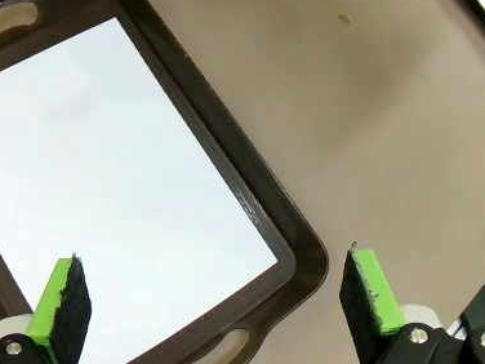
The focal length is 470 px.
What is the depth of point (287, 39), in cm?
51.7
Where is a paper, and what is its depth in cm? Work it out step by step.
Position in the image: (79, 160)
Opposite edges: (1, 254), (189, 131)
Apparent size = √((189 − 1)² + (254 − 131)²) = 225 px
Real size ≈ 21.1 cm
Distance from the camera = focal length × real size / apparent size = 470 × 21.1 / 225 = 44.1 cm
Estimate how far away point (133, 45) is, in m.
0.473
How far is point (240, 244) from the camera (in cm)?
42.2
